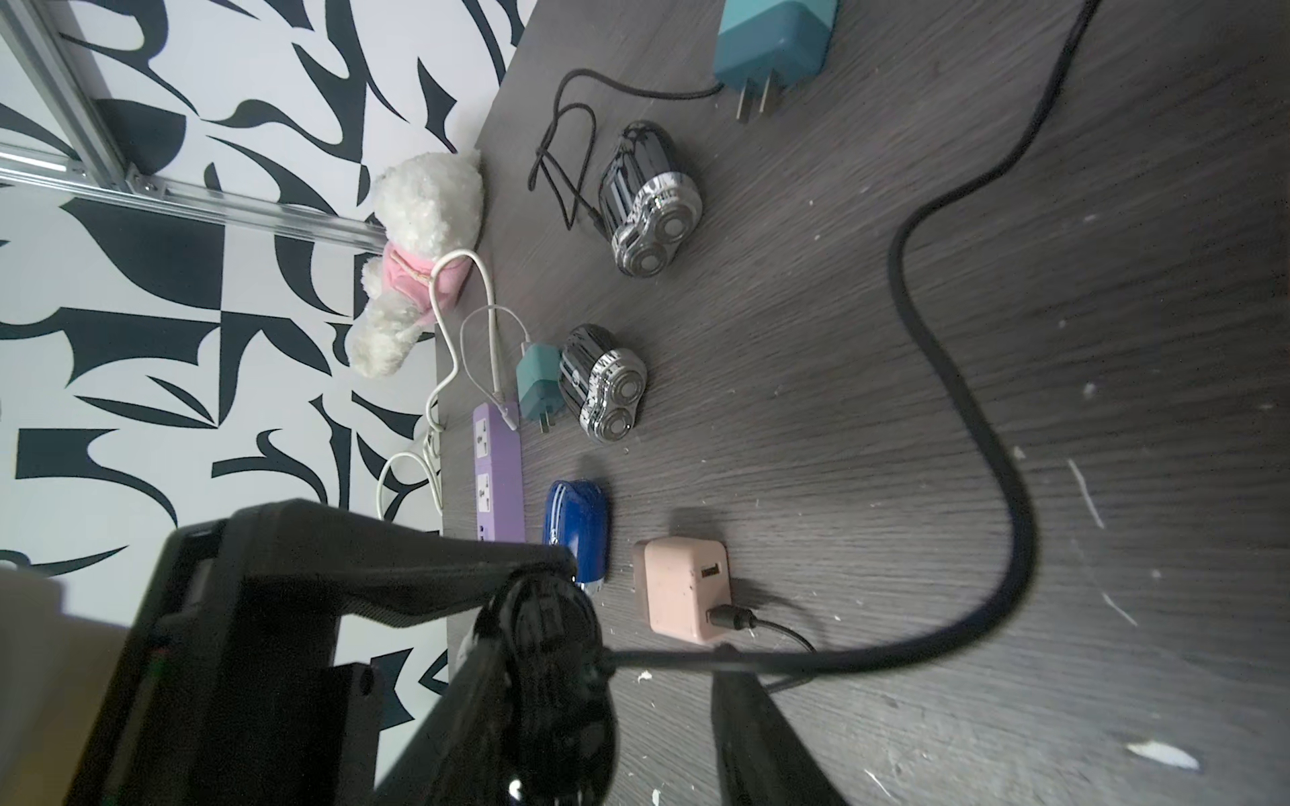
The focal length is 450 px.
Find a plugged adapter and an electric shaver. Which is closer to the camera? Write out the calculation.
Plugged adapter: at (772, 35), depth ≈ 16.8 cm
Electric shaver: at (602, 371), depth ≈ 25.5 cm
Comparison: 16.8 < 25.5
Closer to the camera: plugged adapter
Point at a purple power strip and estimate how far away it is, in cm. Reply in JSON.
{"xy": [499, 477], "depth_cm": 42.4}
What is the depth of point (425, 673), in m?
0.71
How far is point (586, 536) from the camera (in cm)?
28.4
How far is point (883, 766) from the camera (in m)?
0.16
